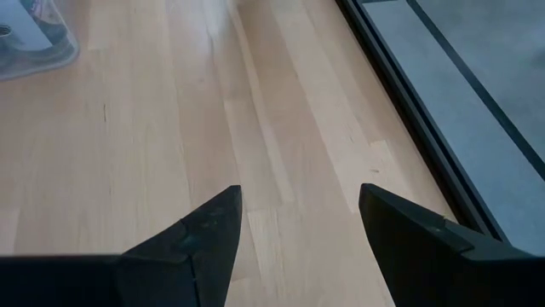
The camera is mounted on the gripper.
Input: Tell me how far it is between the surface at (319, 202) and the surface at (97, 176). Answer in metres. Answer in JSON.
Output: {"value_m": 0.209}
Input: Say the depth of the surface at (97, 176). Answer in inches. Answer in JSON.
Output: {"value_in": 10.1}
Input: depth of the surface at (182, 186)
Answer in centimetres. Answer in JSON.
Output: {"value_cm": 26.0}
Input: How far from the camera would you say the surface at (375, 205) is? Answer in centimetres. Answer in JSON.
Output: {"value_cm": 9.3}
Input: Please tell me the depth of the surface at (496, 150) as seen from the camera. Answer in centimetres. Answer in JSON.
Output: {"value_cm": 136.9}
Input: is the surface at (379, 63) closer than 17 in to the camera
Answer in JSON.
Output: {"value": true}
